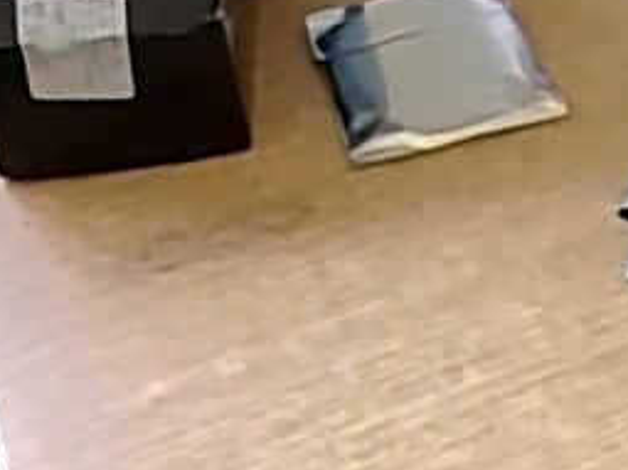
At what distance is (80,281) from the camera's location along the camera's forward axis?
0.427m

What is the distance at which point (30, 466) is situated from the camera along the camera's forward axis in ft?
1.240

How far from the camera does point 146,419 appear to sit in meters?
0.384

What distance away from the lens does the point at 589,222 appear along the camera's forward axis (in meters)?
0.407

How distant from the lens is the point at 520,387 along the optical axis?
0.369m

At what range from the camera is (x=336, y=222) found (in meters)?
0.427

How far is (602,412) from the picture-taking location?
35.8 cm

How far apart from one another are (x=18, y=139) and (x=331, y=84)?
9.9cm

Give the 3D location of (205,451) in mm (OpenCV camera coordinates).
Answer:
(-27, 55, 372)

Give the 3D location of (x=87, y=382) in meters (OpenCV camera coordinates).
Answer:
(-0.061, 0.040, 0.398)

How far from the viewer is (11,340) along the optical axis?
1.355 ft

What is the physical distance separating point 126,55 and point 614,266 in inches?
6.02

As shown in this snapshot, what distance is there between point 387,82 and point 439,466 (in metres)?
0.150

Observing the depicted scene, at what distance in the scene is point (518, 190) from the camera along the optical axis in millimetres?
424

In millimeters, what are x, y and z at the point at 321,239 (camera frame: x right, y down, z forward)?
(2, 1, 423)

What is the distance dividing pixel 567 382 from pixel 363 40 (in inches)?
6.23

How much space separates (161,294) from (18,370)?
4.4cm

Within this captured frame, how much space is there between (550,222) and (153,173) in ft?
0.417
